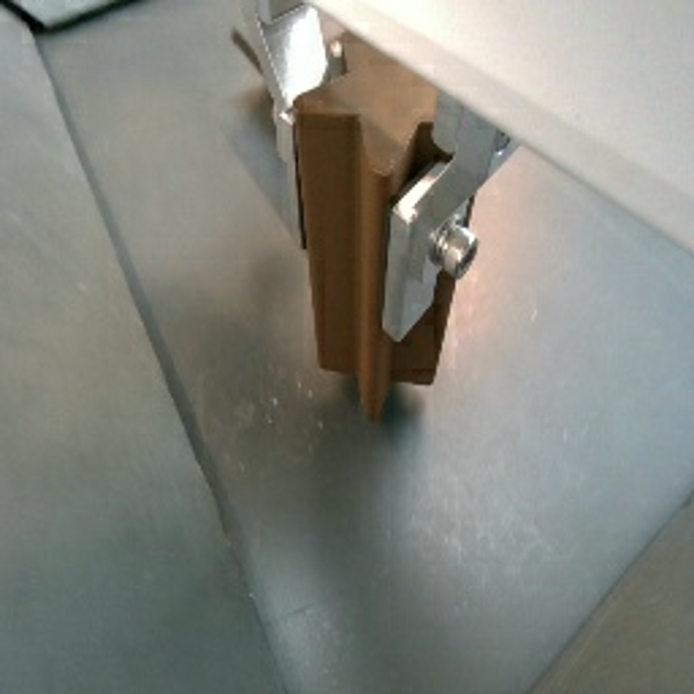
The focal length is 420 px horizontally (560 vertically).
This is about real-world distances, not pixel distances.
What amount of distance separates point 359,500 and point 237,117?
0.234 meters

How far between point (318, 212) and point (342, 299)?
29 mm

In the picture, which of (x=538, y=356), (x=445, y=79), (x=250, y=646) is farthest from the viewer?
(x=538, y=356)

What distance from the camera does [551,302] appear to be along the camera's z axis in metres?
0.225

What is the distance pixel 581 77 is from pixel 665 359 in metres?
0.193

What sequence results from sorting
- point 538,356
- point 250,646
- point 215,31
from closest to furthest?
1. point 250,646
2. point 538,356
3. point 215,31

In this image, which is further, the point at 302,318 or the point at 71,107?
the point at 71,107

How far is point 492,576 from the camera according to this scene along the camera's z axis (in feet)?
0.548

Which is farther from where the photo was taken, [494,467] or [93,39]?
[93,39]

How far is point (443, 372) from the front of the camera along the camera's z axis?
0.686 feet

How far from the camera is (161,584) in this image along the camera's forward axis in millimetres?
140

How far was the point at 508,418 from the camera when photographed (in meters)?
0.196

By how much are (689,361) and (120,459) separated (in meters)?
0.260

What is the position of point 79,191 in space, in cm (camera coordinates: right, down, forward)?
(-15.8, -7.1, 25.5)

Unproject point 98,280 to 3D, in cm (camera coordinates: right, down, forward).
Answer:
(-12.3, -2.5, 21.4)

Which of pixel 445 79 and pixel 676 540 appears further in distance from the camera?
pixel 676 540

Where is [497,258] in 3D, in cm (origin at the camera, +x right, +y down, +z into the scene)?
(9.0, -3.7, 24.0)

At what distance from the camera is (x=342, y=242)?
0.140m

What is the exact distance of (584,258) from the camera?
0.780ft

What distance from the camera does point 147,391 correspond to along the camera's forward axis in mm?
188

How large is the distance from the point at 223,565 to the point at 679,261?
0.264m

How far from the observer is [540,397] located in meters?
0.201
